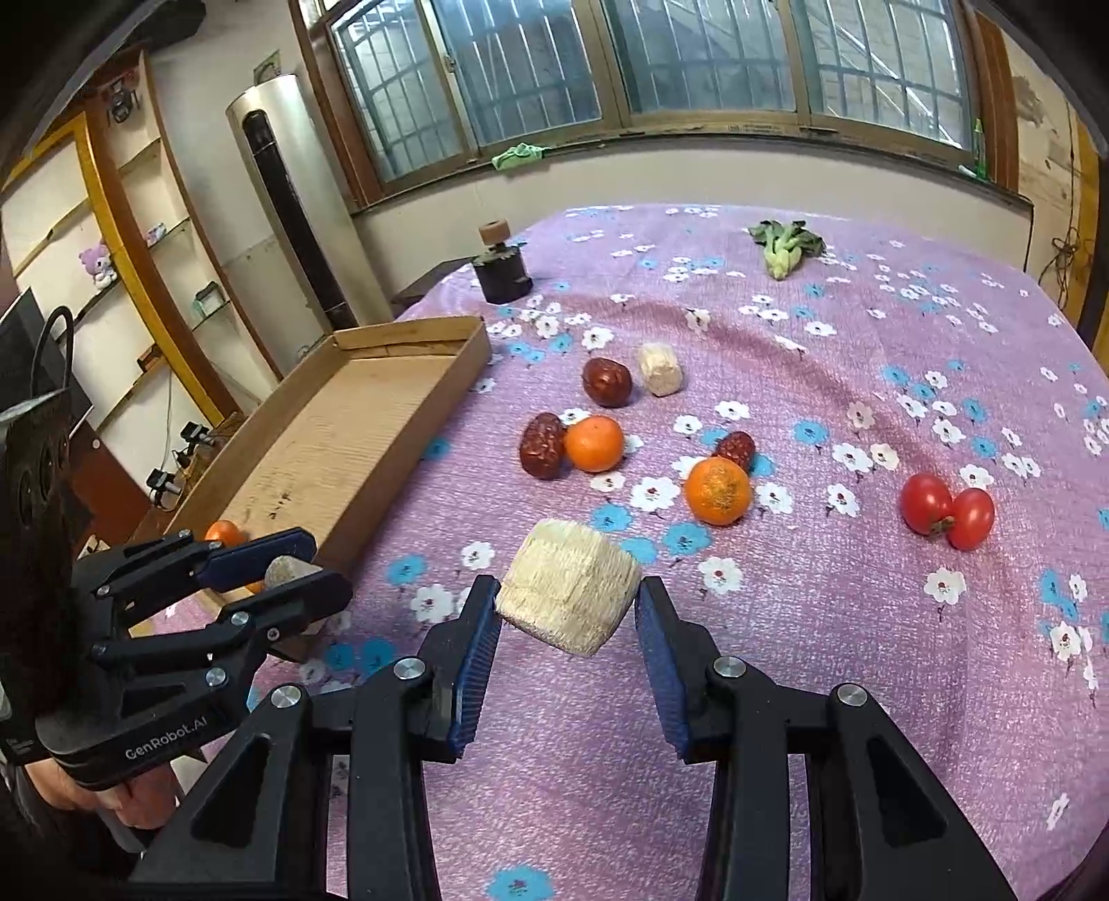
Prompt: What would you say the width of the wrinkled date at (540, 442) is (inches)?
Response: 1.0 in

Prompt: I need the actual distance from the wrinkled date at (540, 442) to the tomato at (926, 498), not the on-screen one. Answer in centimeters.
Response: 21.2 cm

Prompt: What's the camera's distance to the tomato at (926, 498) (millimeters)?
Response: 154 mm

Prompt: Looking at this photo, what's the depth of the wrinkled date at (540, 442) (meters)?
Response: 0.241 m

